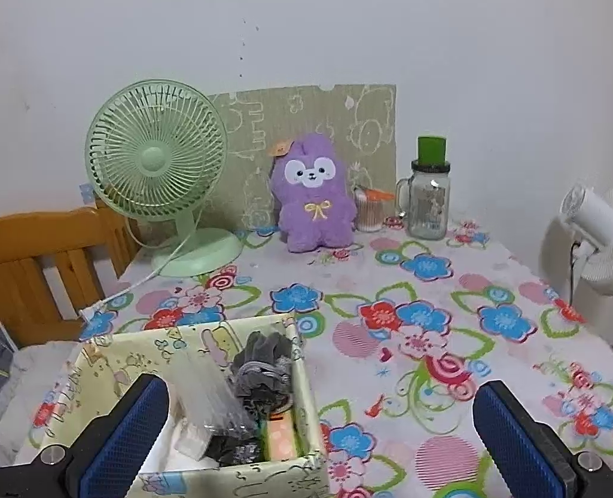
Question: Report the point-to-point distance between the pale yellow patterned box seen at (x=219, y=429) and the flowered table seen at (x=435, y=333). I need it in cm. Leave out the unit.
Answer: 28.4

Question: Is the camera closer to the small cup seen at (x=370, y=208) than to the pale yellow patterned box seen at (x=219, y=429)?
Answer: No

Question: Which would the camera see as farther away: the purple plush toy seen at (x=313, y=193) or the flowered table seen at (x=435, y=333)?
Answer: purple plush toy

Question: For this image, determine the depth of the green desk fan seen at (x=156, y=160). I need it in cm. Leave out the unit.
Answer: 47.2

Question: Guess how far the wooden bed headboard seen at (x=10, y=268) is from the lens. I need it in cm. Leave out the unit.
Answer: 70.5

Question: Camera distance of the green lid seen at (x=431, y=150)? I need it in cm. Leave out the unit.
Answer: 60.3

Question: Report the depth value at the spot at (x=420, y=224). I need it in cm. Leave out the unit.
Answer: 64.7

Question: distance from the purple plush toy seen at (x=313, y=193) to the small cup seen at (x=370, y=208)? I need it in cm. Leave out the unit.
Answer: 12.4

